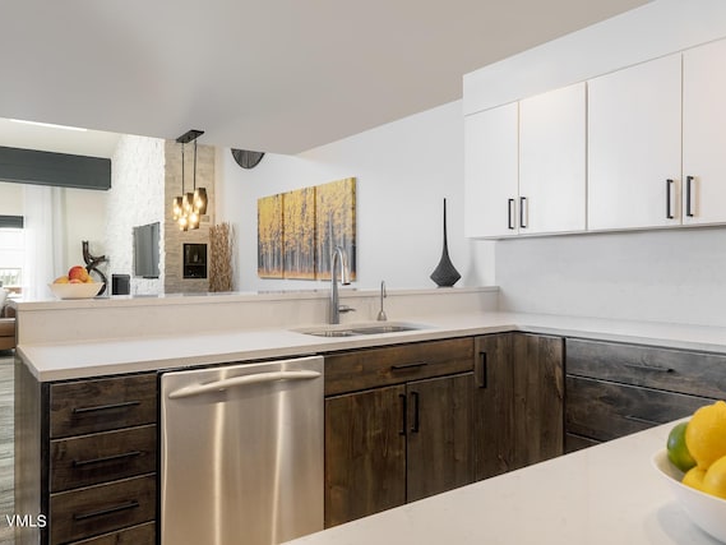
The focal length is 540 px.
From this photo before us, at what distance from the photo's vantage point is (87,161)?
31.1 ft

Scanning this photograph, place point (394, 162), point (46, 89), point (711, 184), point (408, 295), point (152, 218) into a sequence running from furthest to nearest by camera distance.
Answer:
point (152, 218) → point (394, 162) → point (46, 89) → point (408, 295) → point (711, 184)

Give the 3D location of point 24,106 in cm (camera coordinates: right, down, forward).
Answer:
(-248, -121, 397)

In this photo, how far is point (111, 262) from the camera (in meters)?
9.78

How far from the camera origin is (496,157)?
9.85 feet

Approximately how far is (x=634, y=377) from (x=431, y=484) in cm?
92

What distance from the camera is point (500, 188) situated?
299cm

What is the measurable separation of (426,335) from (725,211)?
1.26 meters

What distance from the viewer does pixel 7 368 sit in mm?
6132

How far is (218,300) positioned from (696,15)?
7.59 ft

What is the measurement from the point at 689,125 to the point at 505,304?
1.49 meters

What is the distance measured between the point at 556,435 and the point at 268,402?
132cm

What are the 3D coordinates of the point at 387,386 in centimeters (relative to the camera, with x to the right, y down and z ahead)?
(10, 45, 214)

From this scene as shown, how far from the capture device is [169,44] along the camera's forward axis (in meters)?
2.92

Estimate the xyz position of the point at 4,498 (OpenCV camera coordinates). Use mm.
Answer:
(-1779, 1120, 2689)

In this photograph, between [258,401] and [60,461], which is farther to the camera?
[258,401]

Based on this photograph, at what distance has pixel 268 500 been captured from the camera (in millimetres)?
1823

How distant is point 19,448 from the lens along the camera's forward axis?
205 cm

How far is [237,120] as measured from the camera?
437 cm

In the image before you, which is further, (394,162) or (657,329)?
(394,162)

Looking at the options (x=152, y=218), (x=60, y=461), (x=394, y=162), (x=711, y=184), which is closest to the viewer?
(x=60, y=461)

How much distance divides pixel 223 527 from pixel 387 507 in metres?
0.69
